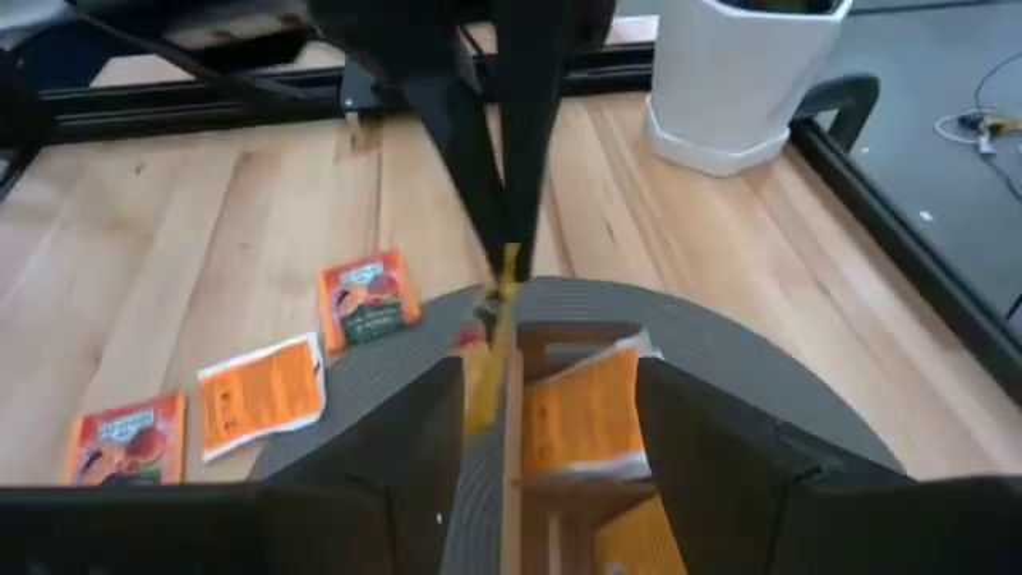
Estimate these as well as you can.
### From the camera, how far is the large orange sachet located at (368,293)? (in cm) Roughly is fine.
Roughly 37 centimeters

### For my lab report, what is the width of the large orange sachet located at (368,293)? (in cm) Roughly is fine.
Roughly 7 centimeters

